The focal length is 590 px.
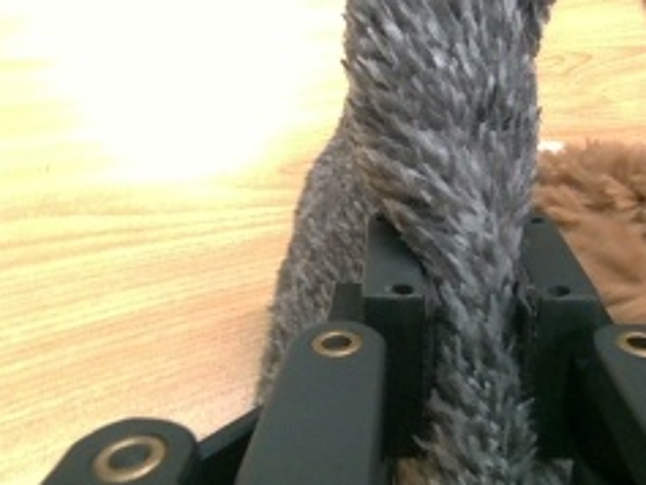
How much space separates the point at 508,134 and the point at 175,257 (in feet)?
0.54

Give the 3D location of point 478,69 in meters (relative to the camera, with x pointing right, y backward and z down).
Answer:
(0.025, -0.091, -0.027)

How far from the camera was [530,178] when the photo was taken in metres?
0.10

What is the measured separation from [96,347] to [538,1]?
173 mm

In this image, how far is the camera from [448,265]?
8.8 centimetres

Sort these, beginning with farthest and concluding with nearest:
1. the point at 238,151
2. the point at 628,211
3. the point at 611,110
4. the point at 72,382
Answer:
the point at 611,110 > the point at 238,151 > the point at 72,382 > the point at 628,211

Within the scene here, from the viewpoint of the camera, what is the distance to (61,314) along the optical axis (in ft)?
0.70

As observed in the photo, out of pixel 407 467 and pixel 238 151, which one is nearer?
pixel 407 467

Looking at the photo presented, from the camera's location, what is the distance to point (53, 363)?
20.1cm

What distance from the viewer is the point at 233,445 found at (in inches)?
2.92

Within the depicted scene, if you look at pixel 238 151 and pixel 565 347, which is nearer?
pixel 565 347

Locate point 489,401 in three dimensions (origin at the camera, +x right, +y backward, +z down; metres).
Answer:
(0.024, -0.081, 0.023)

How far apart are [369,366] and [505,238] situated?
0.03 meters

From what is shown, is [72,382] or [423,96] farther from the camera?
[72,382]

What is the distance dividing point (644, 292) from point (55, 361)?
177 millimetres

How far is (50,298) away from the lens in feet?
0.71

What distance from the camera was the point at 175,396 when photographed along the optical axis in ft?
0.65

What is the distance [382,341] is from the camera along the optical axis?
0.08 m

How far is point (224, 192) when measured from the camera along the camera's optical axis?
26.0 cm

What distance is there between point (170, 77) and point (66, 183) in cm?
8.3

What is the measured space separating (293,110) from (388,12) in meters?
0.21

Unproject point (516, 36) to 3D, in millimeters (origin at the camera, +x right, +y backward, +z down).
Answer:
(31, -93, -33)

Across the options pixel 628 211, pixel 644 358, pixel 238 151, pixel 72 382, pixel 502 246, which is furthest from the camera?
pixel 238 151
